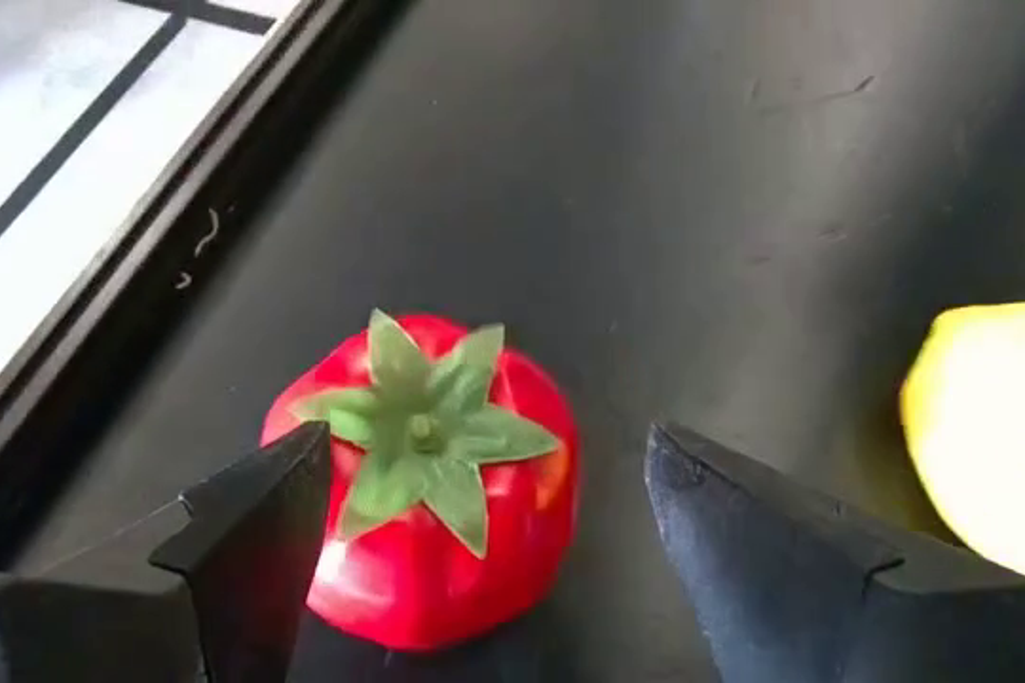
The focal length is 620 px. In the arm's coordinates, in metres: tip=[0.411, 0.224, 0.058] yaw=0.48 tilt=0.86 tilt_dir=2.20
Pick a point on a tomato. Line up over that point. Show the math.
Tomato: at (422, 471)
Going straight down, the gripper lands at: (499, 460)
Error right in the picture ~ -0.014 m
Error up in the picture ~ -0.002 m
Picture right, in the arm's axes = (cos(yaw), sin(yaw)) = (cos(0.48), sin(0.48)) = (0.887, 0.462)
Picture up, in the arm's axes = (-sin(yaw), cos(yaw)) = (-0.462, 0.887)
Move = error right * picture right + error up * picture up = -0.014 * (0.887, 0.462) + (-0.002) * (-0.462, 0.887) = (-0.011, -0.008) m
Goal = tip + move = (0.411, 0.224) + (-0.011, -0.008) = (0.400, 0.216) m
Length of the move = sqrt((-0.011)**2 + (-0.008)**2) = 0.014 m
Lined up before moving (within 0.02 m)? 0.014 < 0.02, so yes
